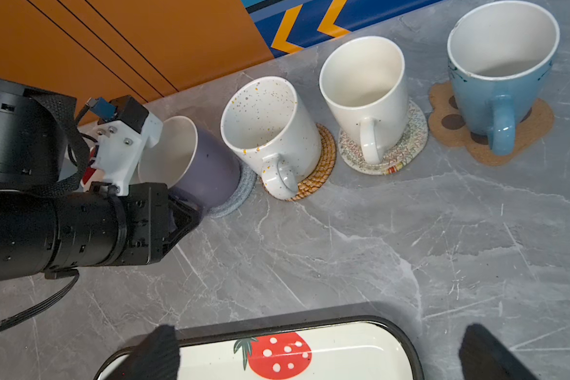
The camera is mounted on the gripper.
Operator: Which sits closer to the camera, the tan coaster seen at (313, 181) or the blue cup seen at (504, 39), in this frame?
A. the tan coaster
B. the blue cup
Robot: B
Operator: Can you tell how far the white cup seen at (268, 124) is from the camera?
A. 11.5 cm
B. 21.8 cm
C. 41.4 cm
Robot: C
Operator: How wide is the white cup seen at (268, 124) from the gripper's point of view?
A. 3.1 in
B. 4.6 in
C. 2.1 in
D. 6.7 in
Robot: A
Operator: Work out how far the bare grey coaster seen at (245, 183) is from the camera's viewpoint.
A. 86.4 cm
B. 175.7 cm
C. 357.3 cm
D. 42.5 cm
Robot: D
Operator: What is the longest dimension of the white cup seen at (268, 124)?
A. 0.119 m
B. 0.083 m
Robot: A
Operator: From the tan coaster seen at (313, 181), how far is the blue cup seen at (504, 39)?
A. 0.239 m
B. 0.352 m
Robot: A
